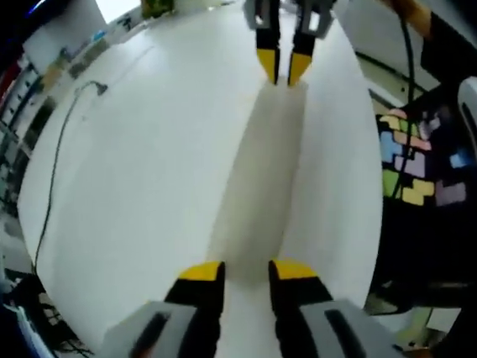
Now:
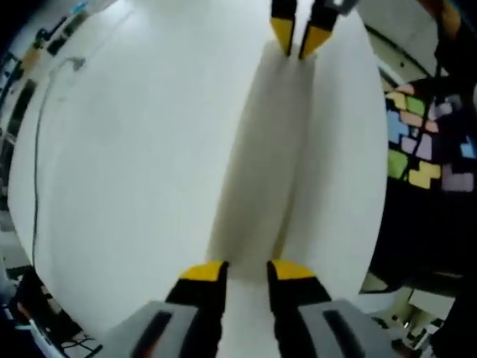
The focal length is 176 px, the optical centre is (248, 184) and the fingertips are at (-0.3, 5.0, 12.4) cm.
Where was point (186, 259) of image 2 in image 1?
[185, 262]
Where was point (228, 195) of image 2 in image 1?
[227, 204]
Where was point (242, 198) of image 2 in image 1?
[240, 206]
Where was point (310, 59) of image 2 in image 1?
[300, 88]
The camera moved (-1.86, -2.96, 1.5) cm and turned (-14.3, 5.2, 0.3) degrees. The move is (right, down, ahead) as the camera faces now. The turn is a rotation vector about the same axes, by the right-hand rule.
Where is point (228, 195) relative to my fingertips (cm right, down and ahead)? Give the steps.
Same point in image 1: (227, 204)
Lens distortion: small
Corrected for the turn = (227, 204) rotated by (14.3, -5.2, -0.3) degrees = (210, 160)
Shift in y = 160 − 195 = -35 px
Pixels from centre = 160 − 184 = -24 px
Depth = (focal length × move down − pixels from centre × move ahead) / shift = (176 × (-2.96) − (-24) × 1.5) / (-35) = (-520.96 − (-36)) / (-35) = -484.96 / (-35) = 13.9 cm
Right of the camera = (x − centre x) × depth / focal length = (228 − 248) × 13.9 / 176 = -1.6 cm
Down from the camera = (y − centre y) × depth / focal length = (195 − 184) × 13.9 / 176 = 0.9 cm
From the fingertips = (right, down, depth) − fingertips = (-1.6, 0.9, 13.9) − (-0.3, 5.0, 12.4) = (-1.3, -4.1, 1.5) cm
Between the fingers? no
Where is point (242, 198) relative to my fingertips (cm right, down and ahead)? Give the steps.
Same point in image 1: (240, 206)
Lens distortion: small
Corrected for the turn = (240, 206) rotated by (14.3, -5.2, -0.3) degrees = (224, 162)
Shift in y = 162 − 198 = -36 px
Pixels from centre = 162 − 184 = -22 px
Depth = (focal length × move down − pixels from centre × move ahead) / shift = (176 × (-2.96) − (-22) × 1.5) / (-36) = (-520.96 − (-33)) / (-36) = -487.96 / (-36) = 13.6 cm
Right of the camera = (x − centre x) × depth / focal length = (242 − 248) × 13.6 / 176 = -0.5 cm
Down from the camera = (y − centre y) × depth / focal length = (198 − 184) × 13.6 / 176 = 1.1 cm
From the fingertips = (right, down, depth) − fingertips = (-0.5, 1.1, 13.6) − (-0.3, 5.0, 12.4) = (-0.2, -3.9, 1.2) cm
Between the fingers? no
